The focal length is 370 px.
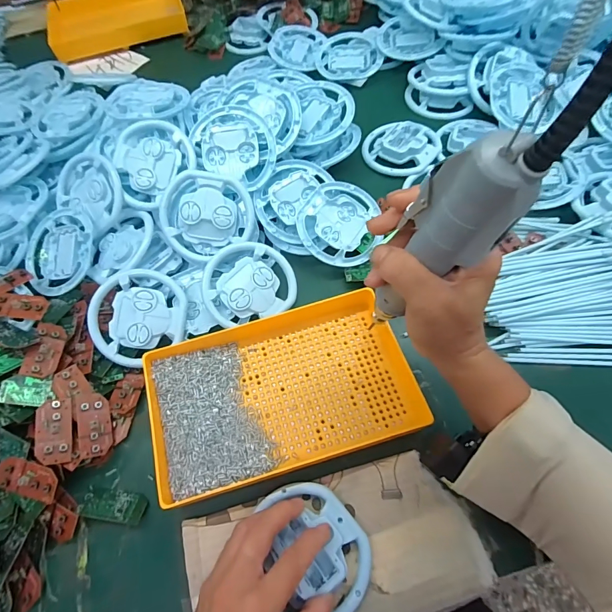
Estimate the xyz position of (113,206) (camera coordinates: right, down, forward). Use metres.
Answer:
(-0.229, -0.118, 0.437)

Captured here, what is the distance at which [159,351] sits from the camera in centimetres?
37.5

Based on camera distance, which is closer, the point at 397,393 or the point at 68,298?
the point at 397,393

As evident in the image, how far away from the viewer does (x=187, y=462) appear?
332 mm

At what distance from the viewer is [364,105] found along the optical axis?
62.1 cm

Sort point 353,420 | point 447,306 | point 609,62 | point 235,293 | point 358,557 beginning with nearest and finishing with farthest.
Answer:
point 609,62 → point 447,306 → point 358,557 → point 353,420 → point 235,293

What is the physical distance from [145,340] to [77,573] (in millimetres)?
217

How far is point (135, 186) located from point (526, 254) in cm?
46.3

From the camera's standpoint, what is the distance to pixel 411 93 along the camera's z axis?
60.4 centimetres

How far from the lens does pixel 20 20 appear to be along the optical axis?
77.1 cm

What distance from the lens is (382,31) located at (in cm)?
64.5

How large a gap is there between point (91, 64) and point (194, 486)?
2.569 ft

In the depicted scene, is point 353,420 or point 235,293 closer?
point 353,420

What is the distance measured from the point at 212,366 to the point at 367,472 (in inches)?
7.15

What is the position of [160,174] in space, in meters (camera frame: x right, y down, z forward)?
(-0.174, -0.156, 0.443)

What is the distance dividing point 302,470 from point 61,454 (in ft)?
0.737

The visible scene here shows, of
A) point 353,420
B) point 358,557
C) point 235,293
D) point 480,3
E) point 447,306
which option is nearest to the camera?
point 447,306

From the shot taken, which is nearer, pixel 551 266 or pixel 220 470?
pixel 220 470

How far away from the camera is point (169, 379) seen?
36.7cm

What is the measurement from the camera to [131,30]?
2.360 feet

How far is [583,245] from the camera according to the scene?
0.444 m

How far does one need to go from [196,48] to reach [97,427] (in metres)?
0.678

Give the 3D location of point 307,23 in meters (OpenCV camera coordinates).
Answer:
(0.000, -0.493, 0.683)
